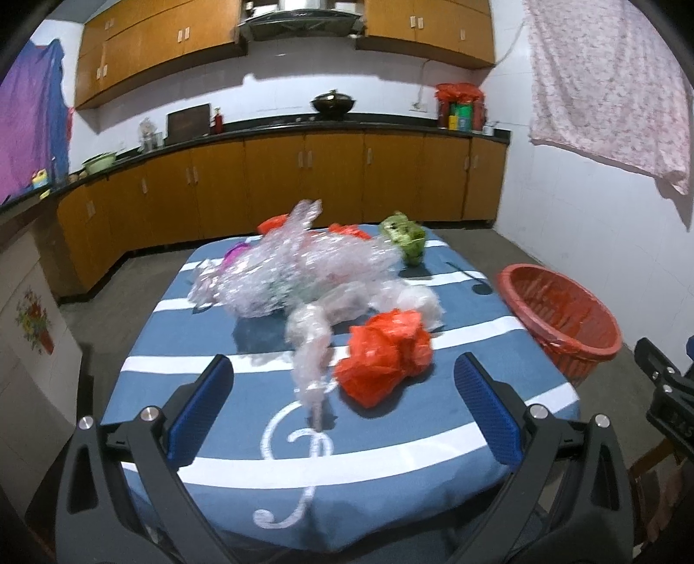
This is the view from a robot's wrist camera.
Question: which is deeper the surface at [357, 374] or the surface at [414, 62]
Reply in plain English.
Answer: The surface at [414, 62] is farther.

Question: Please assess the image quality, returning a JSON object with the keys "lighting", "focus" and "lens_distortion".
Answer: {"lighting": "adequate indoor lighting", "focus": "somewhat soft", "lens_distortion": "visible wide-angle curvature"}

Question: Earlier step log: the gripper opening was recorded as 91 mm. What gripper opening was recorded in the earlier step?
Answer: The recorded gripper opening was 91 mm.

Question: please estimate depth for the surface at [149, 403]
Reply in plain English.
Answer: That's 20.8 centimetres.

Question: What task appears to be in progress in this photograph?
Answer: The task appears to involve handling or clearing the plastic bags on the table.

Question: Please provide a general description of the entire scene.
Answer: The photograph shows a kitchen with brown wooden cabinets, a dark countertop and white walls. In the foreground, a table with a blue and white striped covering holds clear and red-orange plastic bags and a leafy green item. A red plastic basket stands to the right of the table, and a pale floral cloth hangs on the right-hand side.

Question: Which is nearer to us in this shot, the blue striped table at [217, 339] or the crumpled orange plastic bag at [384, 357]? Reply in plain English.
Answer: That's the crumpled orange plastic bag.

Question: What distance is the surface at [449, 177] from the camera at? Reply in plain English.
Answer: I'd estimate 172.2 centimetres.

